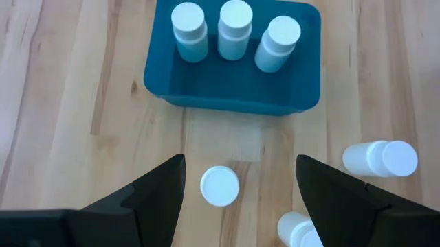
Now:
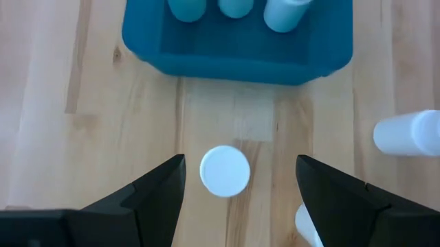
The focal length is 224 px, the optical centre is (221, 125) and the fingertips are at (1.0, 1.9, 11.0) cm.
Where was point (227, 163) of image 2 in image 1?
[222, 180]
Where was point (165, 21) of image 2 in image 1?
[174, 62]
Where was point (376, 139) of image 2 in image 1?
[345, 162]
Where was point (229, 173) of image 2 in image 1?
[224, 187]
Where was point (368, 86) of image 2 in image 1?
[339, 118]
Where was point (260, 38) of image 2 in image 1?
[251, 78]
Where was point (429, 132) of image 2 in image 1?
[379, 158]
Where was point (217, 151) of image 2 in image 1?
[214, 171]
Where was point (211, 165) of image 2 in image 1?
[209, 181]
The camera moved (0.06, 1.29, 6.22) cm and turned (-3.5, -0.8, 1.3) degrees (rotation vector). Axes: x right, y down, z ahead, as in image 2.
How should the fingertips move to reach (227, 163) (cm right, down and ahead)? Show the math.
In image 1: (222, 180)
Lens distortion: small
Without the rotation = (222, 180) rotated by (3.5, 0.8, -1.3) degrees = (226, 166)
Disparity in y = 166 - 163 = 3 px, too small to triangulate
Depth by eye ~ 17.9 cm
Right of the camera = (x - centre x) * depth / focal length = (227 - 221) * 17.9 / 224 = 0.5 cm
Down from the camera = (y - centre y) * depth / focal length = (163 - 125) * 17.9 / 224 = 3.0 cm
Offset = (right, down, depth) - fingertips = (0.5, 3.0, 17.9) - (1.0, 1.9, 11.0) = (-0.5, 1.1, 6.9) cm
Between the fingers? no
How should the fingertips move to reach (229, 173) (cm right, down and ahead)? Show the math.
In image 1: (224, 187)
Lens distortion: small
Without the rotation = (224, 187) rotated by (3.5, 0.8, -1.3) degrees = (228, 172)
Disparity in x = 228 - 229 = -1 px, too small to triangulate
Depth by eye ~ 17.8 cm
Right of the camera = (x - centre x) * depth / focal length = (229 - 221) * 17.8 / 224 = 0.6 cm
Down from the camera = (y - centre y) * depth / focal length = (173 - 125) * 17.8 / 224 = 3.8 cm
Offset = (right, down, depth) - fingertips = (0.6, 3.8, 17.8) - (1.0, 1.9, 11.0) = (-0.4, 1.9, 6.8) cm
Between the fingers? no
